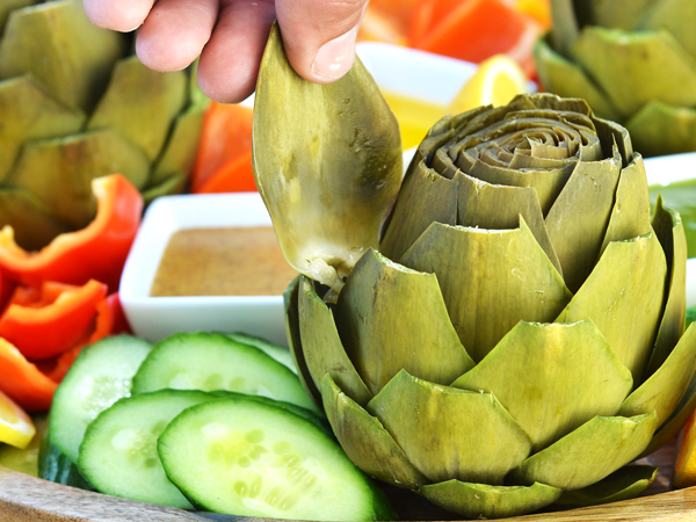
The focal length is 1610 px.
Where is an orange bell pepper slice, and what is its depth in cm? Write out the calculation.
Location: (222, 139)
Endpoints: (193, 190), (240, 106)
Span in pixels = sqrt((240 - 193)^2 + (190 - 106)^2) = 96 px
Real span ≈ 3.4 cm
Distance from the camera = focal length * real span / span in pixels = 1610 * 3.4 / 96 = 57.0 cm
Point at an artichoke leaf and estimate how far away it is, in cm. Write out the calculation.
Location: (323, 164)
Endpoints: (276, 26), (340, 287)
Span in pixels = sqrt((340 - 276)^2 + (287 - 26)^2) = 269 px
Real span ≈ 6.8 cm
Distance from the camera = focal length * real span / span in pixels = 1610 * 6.8 / 269 = 40.7 cm
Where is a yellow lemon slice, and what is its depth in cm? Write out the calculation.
Location: (491, 85)
Endpoints: (449, 108), (520, 69)
Span in pixels = sqrt((520 - 449)^2 + (108 - 69)^2) = 81 px
Real span ≈ 2.7 cm
Distance from the camera = focal length * real span / span in pixels = 1610 * 2.7 / 81 = 53.7 cm
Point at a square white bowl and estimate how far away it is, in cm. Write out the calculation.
Location: (196, 305)
Endpoints: (158, 198), (226, 330)
Span in pixels = sqrt((226 - 158)^2 + (330 - 198)^2) = 148 px
Real span ≈ 4.5 cm
Distance from the camera = focal length * real span / span in pixels = 1610 * 4.5 / 148 = 49.0 cm
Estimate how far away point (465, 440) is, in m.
0.382
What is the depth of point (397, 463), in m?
0.393
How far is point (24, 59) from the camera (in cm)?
52.0
